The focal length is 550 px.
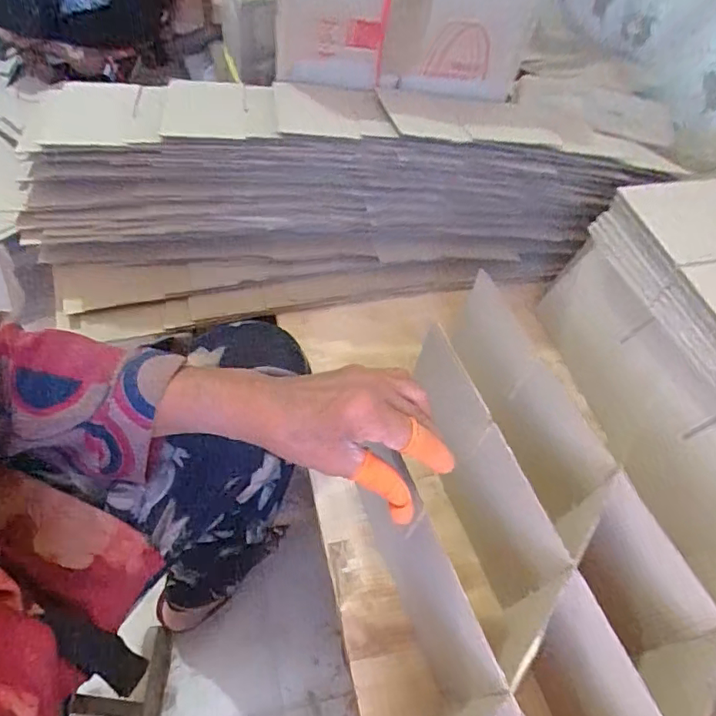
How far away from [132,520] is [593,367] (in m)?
0.49

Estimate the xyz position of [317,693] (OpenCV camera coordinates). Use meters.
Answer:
(-0.053, 0.431, 0.691)

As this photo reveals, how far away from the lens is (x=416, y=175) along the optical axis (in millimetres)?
583

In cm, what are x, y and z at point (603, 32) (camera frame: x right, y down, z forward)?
(47.1, -62.7, 109.4)

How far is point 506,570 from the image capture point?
467 mm

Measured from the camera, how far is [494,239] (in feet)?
2.16

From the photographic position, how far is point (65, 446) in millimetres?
350

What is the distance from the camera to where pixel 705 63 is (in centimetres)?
89.8

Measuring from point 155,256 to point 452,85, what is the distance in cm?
40.2

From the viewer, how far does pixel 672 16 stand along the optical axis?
3.024 feet

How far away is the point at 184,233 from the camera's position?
1.909ft

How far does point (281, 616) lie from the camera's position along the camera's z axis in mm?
750

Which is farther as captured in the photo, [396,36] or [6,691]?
[396,36]

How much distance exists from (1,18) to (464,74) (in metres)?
0.94

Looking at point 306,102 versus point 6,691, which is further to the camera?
point 306,102

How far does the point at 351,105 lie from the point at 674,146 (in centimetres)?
52.5

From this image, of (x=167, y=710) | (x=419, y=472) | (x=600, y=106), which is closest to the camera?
(x=419, y=472)

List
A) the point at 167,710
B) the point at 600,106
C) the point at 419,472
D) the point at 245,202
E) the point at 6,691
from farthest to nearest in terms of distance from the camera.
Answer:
the point at 600,106, the point at 167,710, the point at 245,202, the point at 419,472, the point at 6,691

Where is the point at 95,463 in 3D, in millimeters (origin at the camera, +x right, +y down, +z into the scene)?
(-178, 72, 361)

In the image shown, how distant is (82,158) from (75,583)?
40.1 centimetres

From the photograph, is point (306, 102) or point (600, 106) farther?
point (600, 106)

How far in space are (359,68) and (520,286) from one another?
12.62 inches

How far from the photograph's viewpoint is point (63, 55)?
92.2cm
